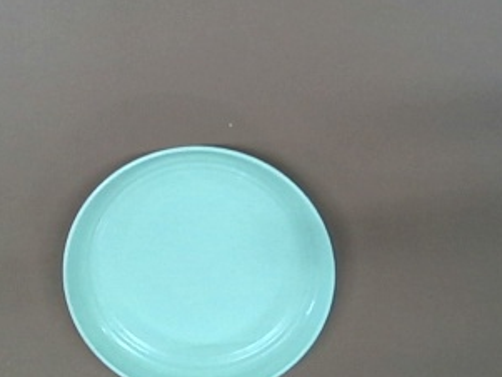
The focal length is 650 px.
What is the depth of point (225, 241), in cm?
48.6
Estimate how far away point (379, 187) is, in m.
0.476
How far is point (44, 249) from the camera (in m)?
0.496
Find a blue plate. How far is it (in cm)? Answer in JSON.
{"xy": [200, 274], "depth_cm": 49.3}
